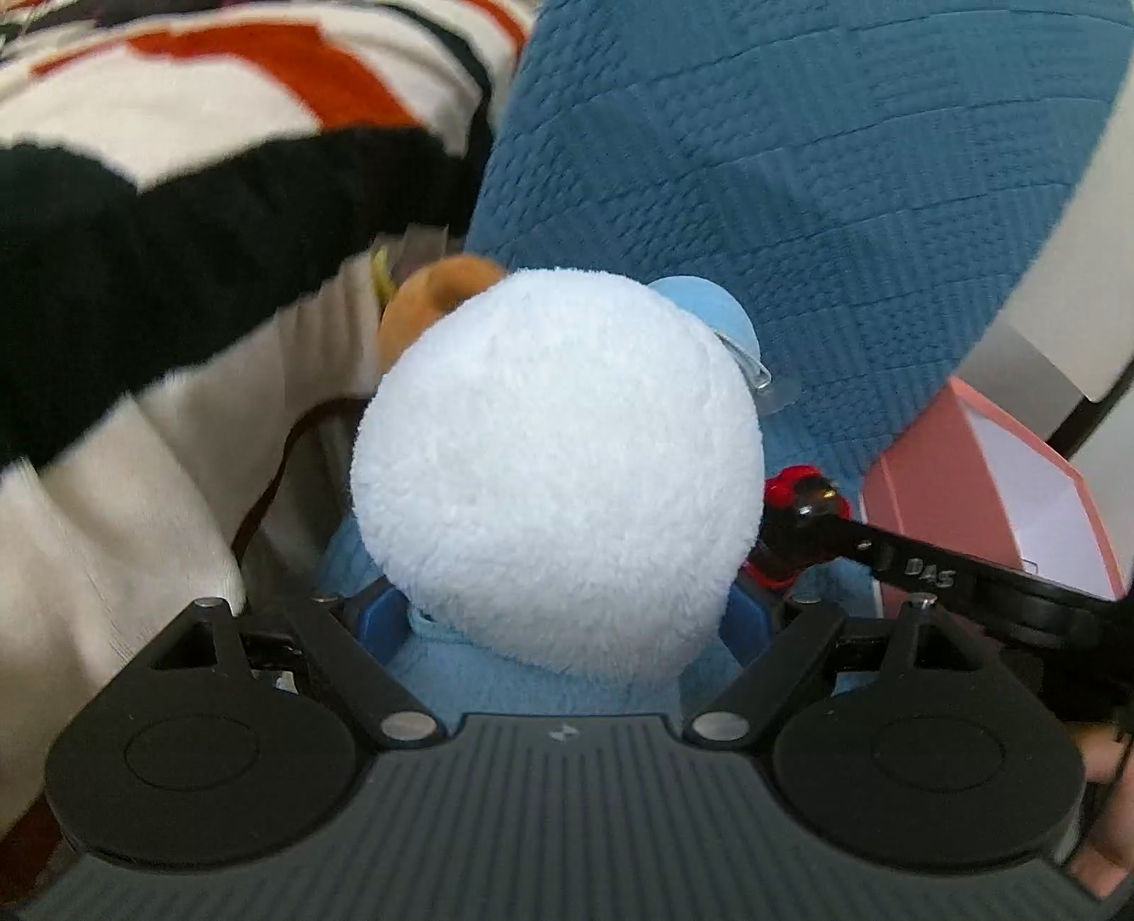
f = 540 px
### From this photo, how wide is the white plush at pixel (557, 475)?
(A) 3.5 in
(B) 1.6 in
(A)

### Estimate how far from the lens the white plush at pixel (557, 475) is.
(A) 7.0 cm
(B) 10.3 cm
(B)

